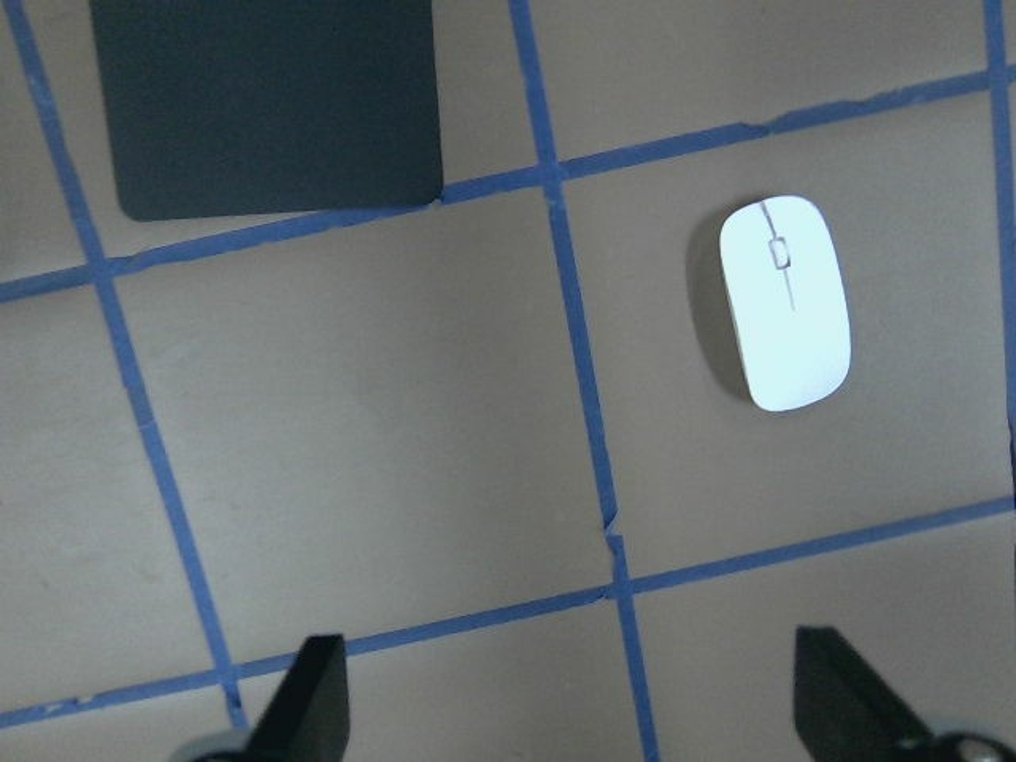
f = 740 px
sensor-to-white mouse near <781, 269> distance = 374 millimeters
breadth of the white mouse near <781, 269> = 58 millimeters
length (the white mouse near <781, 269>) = 112 millimeters
